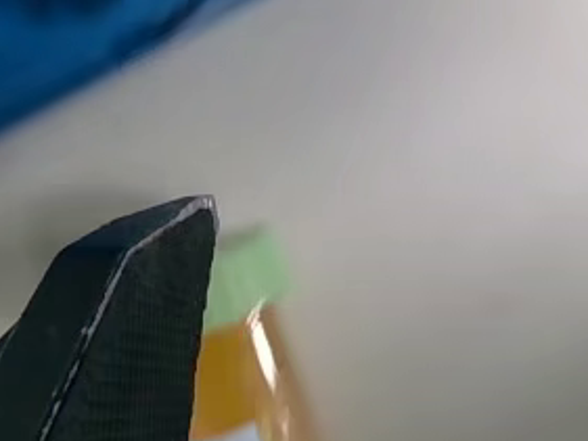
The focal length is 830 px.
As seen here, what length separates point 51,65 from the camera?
0.122 metres

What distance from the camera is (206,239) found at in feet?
0.343

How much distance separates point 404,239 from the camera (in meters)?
0.188

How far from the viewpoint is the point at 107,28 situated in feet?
0.410

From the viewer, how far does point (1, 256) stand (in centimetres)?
15.3

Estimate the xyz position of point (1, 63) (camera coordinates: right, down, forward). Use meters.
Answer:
(-0.041, -0.022, 0.119)

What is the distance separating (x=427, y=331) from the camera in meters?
0.190

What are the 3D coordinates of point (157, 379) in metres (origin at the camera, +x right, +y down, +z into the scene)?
(-0.013, 0.016, 0.086)

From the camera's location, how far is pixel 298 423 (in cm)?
17.4

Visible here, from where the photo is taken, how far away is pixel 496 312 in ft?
0.649

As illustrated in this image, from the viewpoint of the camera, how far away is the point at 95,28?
124mm

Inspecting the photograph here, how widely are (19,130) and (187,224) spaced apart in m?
0.072

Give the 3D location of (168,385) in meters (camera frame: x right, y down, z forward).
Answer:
(-0.013, 0.017, 0.089)
